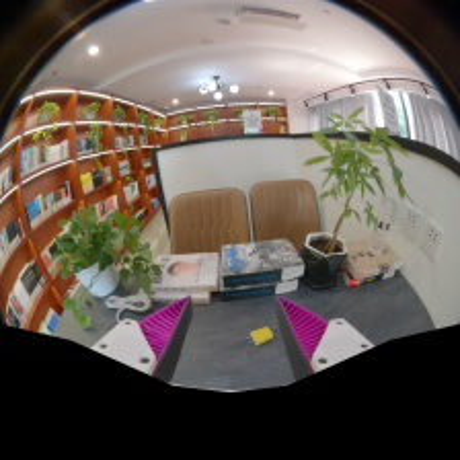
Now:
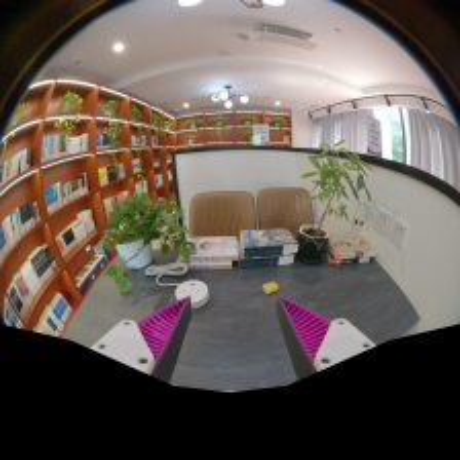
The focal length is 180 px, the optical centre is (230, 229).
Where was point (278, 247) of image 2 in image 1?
[274, 272]
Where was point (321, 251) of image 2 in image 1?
[336, 271]
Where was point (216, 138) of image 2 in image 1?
[209, 133]
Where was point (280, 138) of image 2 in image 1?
[276, 129]
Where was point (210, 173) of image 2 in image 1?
[196, 169]
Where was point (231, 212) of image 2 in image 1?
[217, 215]
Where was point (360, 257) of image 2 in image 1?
[384, 273]
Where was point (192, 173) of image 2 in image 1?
[176, 171]
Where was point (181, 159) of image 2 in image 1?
[163, 155]
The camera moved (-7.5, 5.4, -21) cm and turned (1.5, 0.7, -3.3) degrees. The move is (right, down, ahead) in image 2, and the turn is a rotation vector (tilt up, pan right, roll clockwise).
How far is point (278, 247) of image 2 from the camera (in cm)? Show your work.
Same point in image 1: (274, 272)
Lens distortion: small
With the camera's turn undone = (274, 272) rotated by (-1.5, -0.7, 3.3) degrees = (269, 279)
Parallax in y = 279 - 247 = 32 px
Pixels from centre = 279 - 229 = 50 px
Depth = (focal length * move down - pixels from centre * move ahead) / parallax = (180 * 5.4 - 50 * (-21)) / 32 = (972 - (-1050)) / 32 = 2022 / 32 = 63.2 cm
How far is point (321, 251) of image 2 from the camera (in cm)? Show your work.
Same point in image 1: (336, 271)
Lens distortion: too large to triangulate
Depth by eye ~ 60.8 cm
